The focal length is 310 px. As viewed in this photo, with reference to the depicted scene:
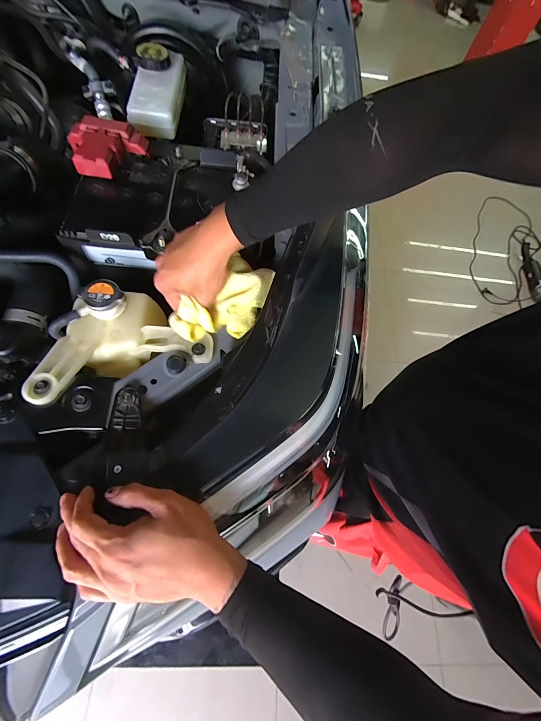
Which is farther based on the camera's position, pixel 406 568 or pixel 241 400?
pixel 406 568

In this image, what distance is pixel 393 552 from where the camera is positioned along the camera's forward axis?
0.39 metres

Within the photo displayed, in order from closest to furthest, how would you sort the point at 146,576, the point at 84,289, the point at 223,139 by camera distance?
1. the point at 146,576
2. the point at 84,289
3. the point at 223,139

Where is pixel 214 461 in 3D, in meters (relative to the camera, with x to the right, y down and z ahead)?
(-0.060, 0.108, 0.337)

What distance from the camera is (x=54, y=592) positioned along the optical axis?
0.29 m

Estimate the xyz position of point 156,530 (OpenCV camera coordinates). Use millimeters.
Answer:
(-95, 142, 262)

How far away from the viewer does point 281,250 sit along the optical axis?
0.48 meters

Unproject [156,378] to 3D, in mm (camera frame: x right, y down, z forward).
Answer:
(-145, 23, 399)

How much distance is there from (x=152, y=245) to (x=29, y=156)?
0.25 metres

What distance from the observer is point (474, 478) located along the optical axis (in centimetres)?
23.3

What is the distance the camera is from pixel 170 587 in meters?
0.27

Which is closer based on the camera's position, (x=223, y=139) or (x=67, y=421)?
(x=67, y=421)

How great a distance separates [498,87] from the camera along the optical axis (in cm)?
30.1

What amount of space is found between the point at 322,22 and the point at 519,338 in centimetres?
75.9

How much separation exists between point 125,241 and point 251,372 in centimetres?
24.8

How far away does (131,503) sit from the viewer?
27.9 cm

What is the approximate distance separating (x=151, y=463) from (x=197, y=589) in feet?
0.39

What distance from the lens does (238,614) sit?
26.6cm

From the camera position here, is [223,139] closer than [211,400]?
No

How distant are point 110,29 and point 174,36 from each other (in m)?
0.18

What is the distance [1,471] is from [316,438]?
1.112 feet

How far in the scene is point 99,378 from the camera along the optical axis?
0.39 m

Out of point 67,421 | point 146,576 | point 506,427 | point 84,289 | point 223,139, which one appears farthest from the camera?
point 223,139
